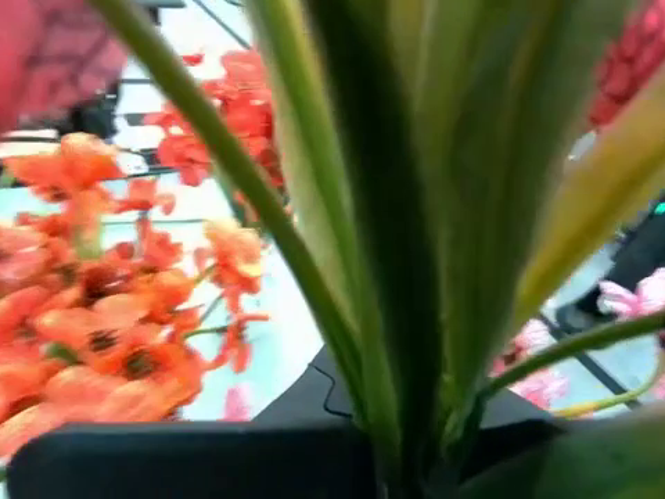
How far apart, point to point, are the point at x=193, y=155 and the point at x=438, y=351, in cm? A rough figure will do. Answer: Straight line: 27 centimetres.
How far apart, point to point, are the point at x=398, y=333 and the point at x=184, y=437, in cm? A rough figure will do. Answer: Straight line: 4 centimetres.
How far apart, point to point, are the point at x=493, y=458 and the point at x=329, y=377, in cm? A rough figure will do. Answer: Straight line: 3 centimetres.
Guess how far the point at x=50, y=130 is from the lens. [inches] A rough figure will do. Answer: I'd say 23 inches.
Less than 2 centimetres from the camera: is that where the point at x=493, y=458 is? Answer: no
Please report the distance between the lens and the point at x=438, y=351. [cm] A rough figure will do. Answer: 7 centimetres, roughly.
